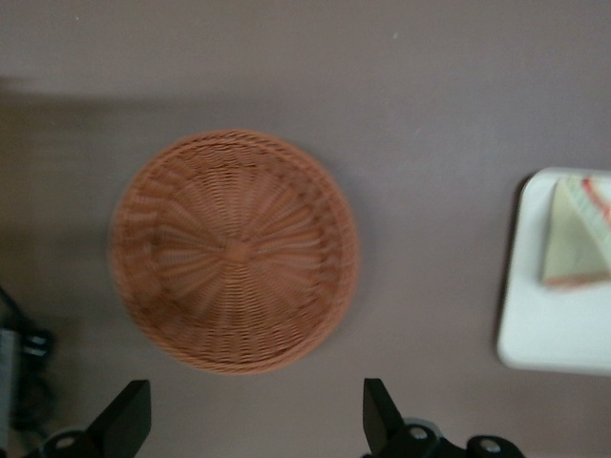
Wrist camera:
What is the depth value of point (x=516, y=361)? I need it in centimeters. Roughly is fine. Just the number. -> 51
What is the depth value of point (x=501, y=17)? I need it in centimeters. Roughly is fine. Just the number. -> 46
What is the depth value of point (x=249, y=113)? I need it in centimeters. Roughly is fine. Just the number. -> 47
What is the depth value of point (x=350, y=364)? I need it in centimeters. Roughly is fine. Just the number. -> 52
